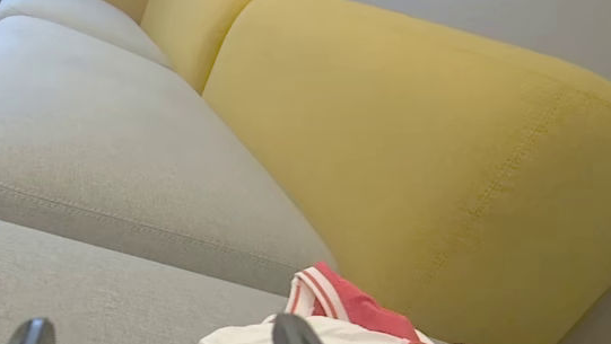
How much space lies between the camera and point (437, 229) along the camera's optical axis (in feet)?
2.48

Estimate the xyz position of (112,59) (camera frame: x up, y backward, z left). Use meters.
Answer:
(0.265, -1.274, 0.438)

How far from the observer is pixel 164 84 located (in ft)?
4.28

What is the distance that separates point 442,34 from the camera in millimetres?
982

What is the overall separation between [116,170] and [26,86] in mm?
268

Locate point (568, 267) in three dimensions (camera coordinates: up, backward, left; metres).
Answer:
(-0.130, -0.805, -0.335)

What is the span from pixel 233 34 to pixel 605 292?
3.667ft

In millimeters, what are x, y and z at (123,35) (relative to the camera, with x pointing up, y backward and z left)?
(445, -1805, 580)

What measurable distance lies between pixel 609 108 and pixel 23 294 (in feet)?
2.29

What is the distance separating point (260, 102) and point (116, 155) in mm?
647

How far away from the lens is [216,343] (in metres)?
0.33

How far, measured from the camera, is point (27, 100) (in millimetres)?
731

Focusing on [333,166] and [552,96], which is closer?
[552,96]

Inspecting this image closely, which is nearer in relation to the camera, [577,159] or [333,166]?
[577,159]

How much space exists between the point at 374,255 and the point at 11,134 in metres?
0.51

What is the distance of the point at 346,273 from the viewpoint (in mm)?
851

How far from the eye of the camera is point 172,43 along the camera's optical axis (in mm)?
2086

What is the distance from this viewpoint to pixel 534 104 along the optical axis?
2.444ft

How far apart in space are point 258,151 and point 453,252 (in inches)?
22.33

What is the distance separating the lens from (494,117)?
0.76m
